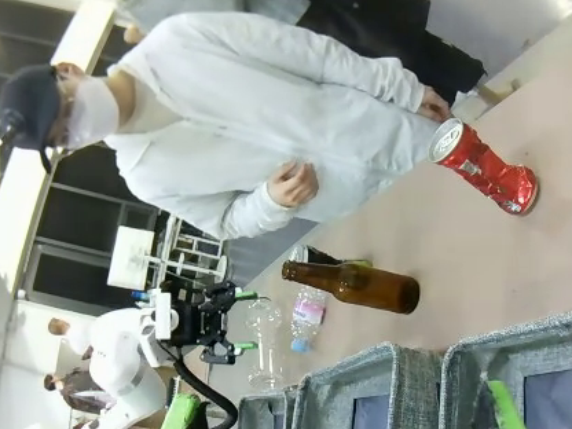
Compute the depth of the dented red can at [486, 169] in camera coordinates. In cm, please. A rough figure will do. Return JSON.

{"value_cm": 48}

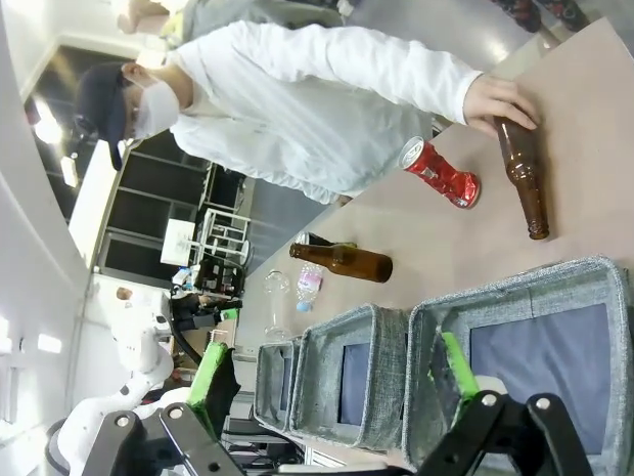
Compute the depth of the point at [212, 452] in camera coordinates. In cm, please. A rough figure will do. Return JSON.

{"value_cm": 8}

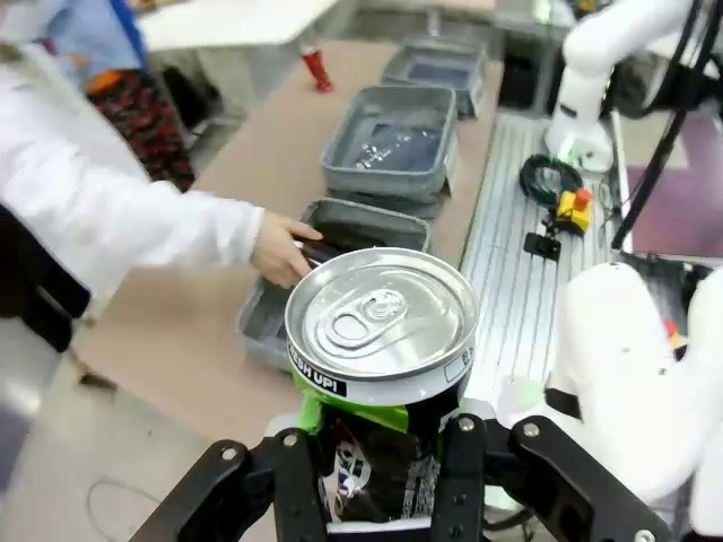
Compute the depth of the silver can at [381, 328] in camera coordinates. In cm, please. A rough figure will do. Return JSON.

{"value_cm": 11}

